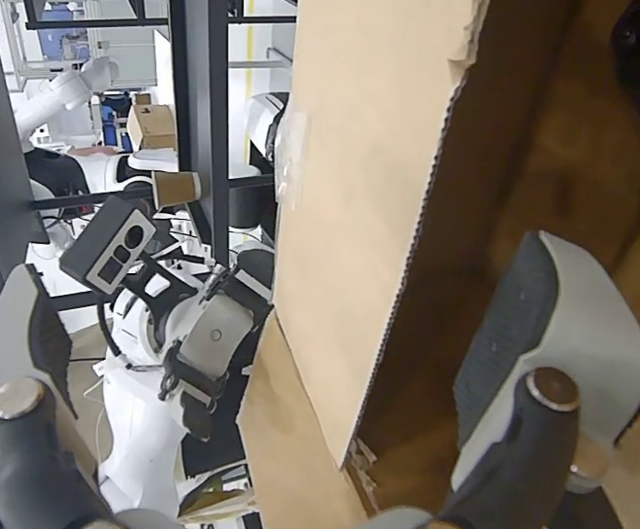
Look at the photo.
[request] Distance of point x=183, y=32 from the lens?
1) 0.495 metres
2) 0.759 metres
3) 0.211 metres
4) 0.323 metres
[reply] 2
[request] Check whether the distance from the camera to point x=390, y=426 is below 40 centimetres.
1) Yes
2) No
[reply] 1
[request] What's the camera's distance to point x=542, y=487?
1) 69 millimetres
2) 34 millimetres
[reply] 1
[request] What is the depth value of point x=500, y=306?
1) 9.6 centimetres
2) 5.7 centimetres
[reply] 1
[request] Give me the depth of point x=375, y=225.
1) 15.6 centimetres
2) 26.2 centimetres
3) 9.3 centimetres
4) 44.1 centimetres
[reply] 1
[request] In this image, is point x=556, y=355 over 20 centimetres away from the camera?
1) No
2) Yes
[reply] 1
